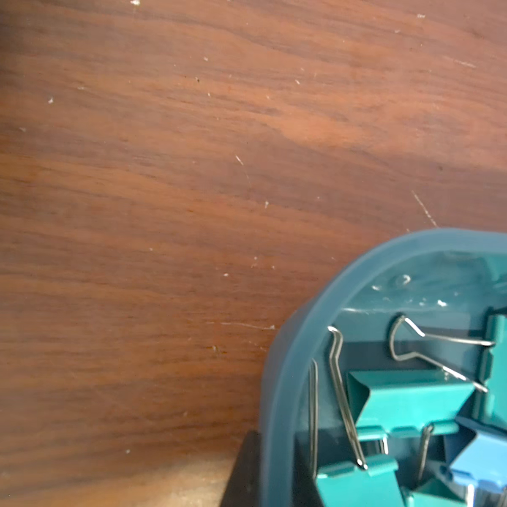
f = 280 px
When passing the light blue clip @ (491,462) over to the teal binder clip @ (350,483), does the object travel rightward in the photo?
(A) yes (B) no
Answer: (B) no
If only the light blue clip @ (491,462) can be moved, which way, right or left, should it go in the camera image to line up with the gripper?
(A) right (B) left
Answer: (B) left
